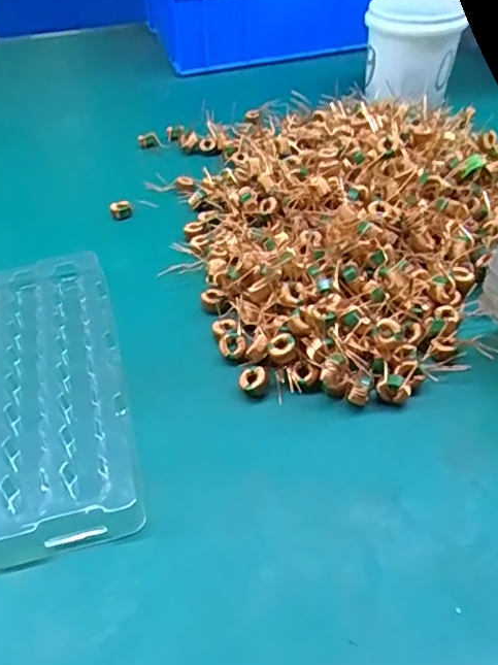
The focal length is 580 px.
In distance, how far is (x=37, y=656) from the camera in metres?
0.291

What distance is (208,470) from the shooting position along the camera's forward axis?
38.3cm

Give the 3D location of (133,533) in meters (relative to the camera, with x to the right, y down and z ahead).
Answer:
(-0.070, 0.121, 0.342)

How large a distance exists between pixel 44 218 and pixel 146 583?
1139 mm

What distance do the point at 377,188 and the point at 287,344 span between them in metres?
0.210

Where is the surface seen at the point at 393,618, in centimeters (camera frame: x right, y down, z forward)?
(7.7, 15.2, 30.9)

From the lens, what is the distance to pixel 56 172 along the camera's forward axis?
125.5 cm

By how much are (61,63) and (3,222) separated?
0.383 metres

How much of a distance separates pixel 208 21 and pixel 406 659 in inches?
35.26

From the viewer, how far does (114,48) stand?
3.589 feet

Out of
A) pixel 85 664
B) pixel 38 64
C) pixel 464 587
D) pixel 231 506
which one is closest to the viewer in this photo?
pixel 85 664

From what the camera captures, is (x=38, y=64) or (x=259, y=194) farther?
(x=38, y=64)

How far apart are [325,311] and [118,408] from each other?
0.530 ft

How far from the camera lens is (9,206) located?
1.282 metres

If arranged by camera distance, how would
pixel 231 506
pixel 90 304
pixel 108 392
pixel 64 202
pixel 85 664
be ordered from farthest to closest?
pixel 64 202 → pixel 90 304 → pixel 108 392 → pixel 231 506 → pixel 85 664

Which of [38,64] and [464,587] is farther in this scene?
[38,64]

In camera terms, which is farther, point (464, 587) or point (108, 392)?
point (108, 392)

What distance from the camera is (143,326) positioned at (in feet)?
1.643

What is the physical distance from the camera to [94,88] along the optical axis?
114.6cm

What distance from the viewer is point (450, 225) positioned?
53.1 cm

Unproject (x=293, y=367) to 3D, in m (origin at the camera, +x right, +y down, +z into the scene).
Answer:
(0.032, 0.026, 0.431)

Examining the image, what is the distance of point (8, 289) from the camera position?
51.2 cm

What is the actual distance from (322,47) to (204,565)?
0.874m
